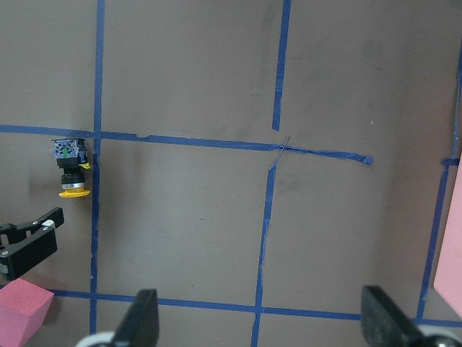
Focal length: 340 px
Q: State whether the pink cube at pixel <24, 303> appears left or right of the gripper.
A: left
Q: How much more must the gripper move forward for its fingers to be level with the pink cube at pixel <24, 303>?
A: 27.4 centimeters
